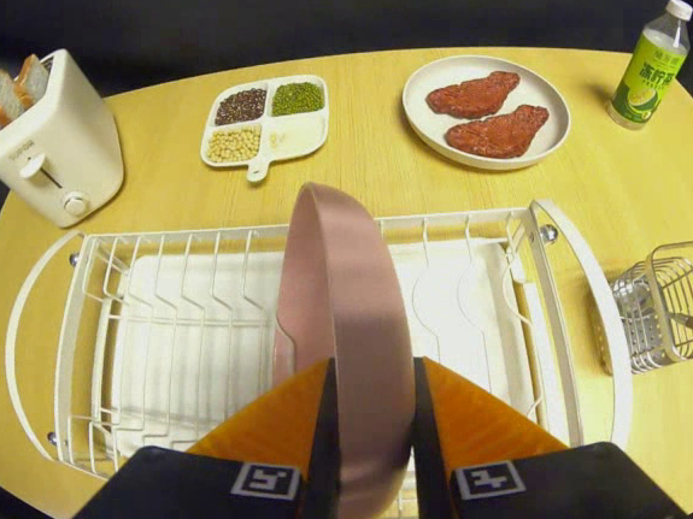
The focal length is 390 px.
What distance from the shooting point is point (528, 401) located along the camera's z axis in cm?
27.6

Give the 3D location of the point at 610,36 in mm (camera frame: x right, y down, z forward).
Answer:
(522, -492, 528)

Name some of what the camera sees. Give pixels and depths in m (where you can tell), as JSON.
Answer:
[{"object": "pink plate", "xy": [340, 300]}, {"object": "small wire basket", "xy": [668, 307]}, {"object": "white wire dish rack", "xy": [169, 324]}, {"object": "white toaster", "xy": [57, 141], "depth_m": 0.307}, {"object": "green-labelled bottle", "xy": [652, 65], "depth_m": 0.291}]

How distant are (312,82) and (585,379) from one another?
49.8cm

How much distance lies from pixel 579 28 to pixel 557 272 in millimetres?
584

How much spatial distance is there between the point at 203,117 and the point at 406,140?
0.907ft

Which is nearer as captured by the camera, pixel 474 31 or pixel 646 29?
pixel 646 29

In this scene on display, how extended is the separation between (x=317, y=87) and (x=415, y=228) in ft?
0.867

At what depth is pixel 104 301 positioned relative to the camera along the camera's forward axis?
1.138 feet

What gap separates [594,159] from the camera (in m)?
0.379

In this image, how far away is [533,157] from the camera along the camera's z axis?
35.7 cm

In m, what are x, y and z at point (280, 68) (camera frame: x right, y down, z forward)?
(-0.104, -0.317, 0.510)

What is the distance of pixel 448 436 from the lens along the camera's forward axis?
9.4cm

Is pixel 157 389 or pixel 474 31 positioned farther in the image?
pixel 474 31

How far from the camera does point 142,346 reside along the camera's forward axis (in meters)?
0.330

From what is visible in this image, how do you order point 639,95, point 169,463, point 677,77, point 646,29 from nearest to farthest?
1. point 169,463
2. point 646,29
3. point 639,95
4. point 677,77

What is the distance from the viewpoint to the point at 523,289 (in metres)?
0.315

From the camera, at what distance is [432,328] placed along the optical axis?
31.5 centimetres
